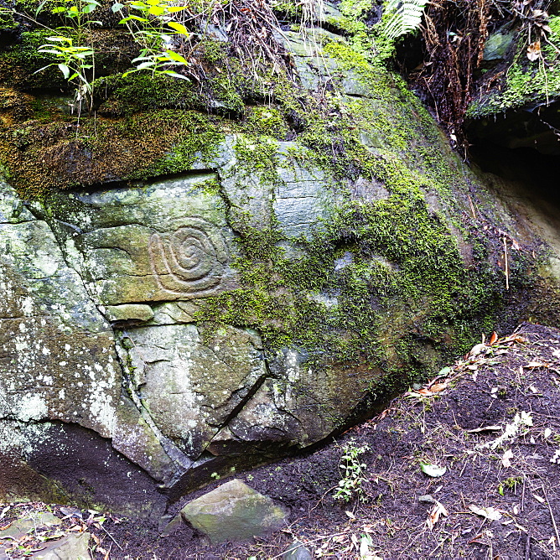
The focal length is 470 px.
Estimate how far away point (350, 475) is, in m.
2.982
